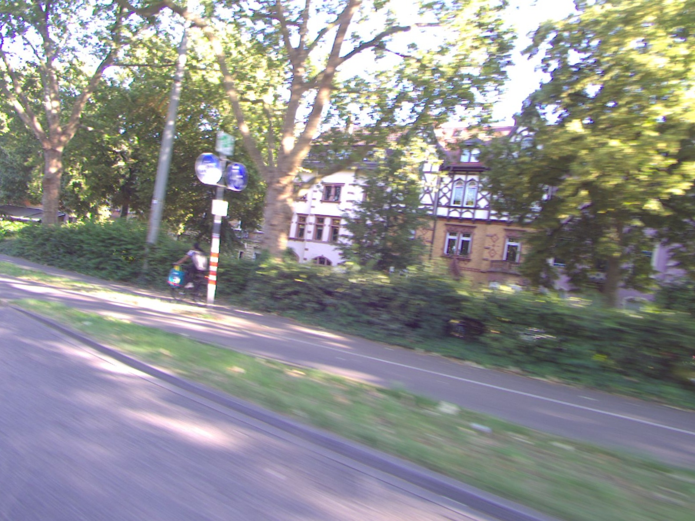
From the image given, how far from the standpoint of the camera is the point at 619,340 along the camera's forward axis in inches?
288

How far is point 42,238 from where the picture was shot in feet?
57.6

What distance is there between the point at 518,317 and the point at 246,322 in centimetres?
558

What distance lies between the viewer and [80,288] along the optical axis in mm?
11265

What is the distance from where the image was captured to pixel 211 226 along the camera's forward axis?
25.9m

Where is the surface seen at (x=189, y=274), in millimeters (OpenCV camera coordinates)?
(-4051, 354, 10912)

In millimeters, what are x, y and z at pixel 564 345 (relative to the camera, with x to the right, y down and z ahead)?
(3894, 1464, 7736)

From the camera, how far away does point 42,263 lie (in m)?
16.9

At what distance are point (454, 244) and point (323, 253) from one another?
11693 mm

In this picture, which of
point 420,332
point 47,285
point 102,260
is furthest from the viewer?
point 102,260

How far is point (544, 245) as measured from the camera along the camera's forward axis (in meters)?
20.8

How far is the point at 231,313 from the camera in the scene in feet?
34.0

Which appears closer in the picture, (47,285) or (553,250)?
(47,285)

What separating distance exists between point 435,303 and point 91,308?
7034 mm

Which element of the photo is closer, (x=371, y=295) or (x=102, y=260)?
(x=371, y=295)

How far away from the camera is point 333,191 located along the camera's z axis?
39.5 m

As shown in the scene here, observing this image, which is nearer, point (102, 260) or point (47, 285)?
point (47, 285)

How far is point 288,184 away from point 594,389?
857cm

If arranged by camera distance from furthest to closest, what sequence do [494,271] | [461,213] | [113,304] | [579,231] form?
[461,213] > [494,271] > [579,231] > [113,304]

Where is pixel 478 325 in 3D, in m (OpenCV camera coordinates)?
(2.88, 1.38, 9.45)

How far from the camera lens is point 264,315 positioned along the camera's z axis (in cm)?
1052

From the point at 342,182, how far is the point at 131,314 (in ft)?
104

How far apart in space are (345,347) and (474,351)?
101 inches
